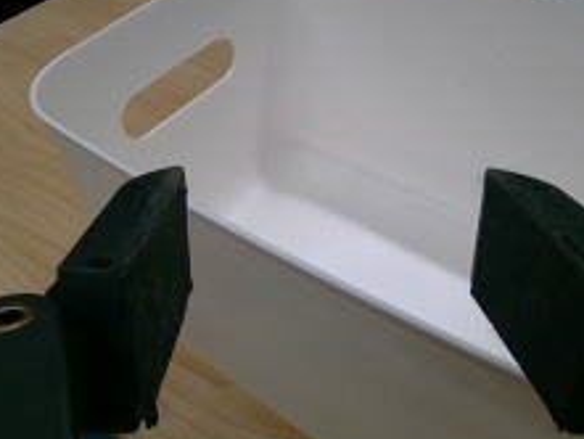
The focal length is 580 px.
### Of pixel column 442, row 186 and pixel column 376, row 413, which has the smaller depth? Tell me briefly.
It looks like pixel column 376, row 413 is nearer.

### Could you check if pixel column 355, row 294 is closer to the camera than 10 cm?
no

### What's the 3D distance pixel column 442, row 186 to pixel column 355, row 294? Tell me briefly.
Just about 21.9 cm.

